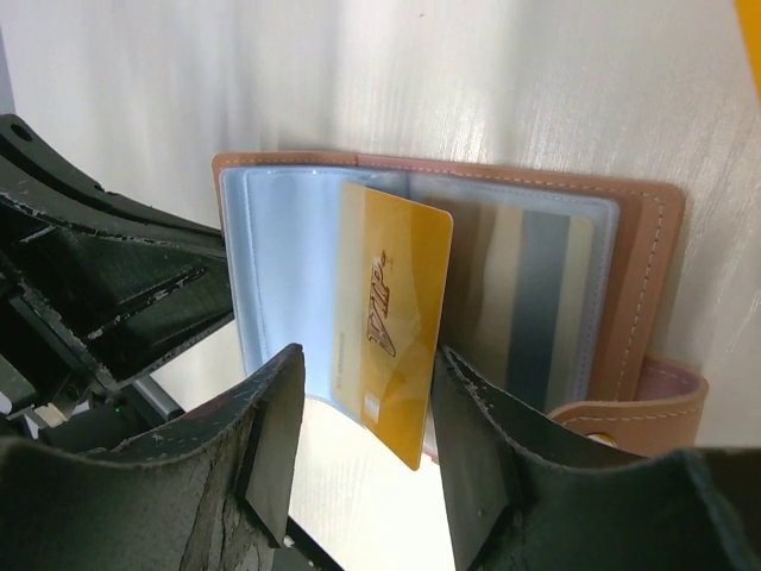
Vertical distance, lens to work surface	12.2 cm
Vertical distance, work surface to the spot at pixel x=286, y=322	2.0 cm
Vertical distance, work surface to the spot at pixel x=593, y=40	0.0 cm
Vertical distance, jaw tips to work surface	2.3 cm
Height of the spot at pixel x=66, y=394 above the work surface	8.8 cm
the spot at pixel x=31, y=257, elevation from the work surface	8.8 cm
